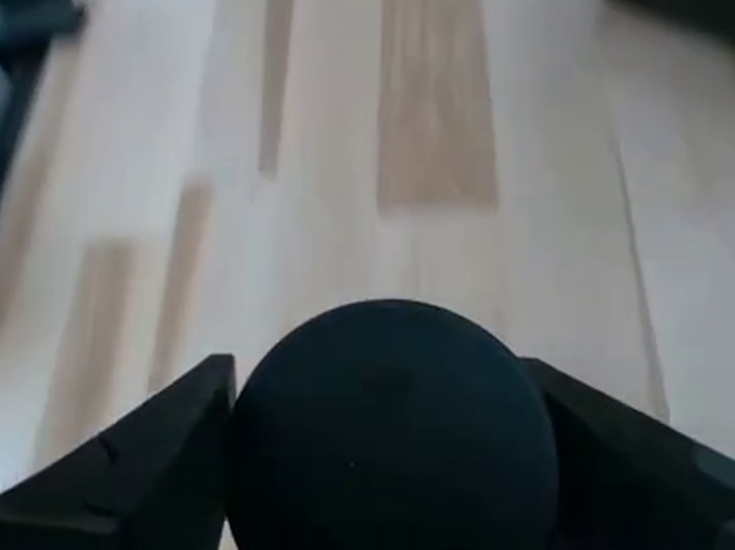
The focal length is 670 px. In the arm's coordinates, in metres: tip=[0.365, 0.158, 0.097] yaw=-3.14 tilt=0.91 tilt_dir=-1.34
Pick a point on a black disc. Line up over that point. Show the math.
Black disc: at (389, 445)
Going straight down, the gripper lands at: (377, 385)
Gap right in the image ≈ 0.004 m
Gap up in the image ≈ -0.015 m
Image right, in the arm's axes = (cos(yaw), sin(yaw)) = (cos(-3.14), sin(-3.14)) = (-1.000, -0.002)
Image up, in the arm's axes = (-sin(yaw), cos(yaw)) = (0.002, -1.000)
Move = gap right × image right + gap up × image up = 0.004 × (-1.000, -0.002) + (-0.015) × (0.002, -1.000) = (-0.004, 0.015) m
Target = tip + move = (0.365, 0.158) + (-0.004, 0.015) = (0.361, 0.173) m
Length of the move = √((-0.004)² + 0.015²) = 0.016 m
Lined up before moving (within 0.02 m)? 0.016 < 0.02, so yes
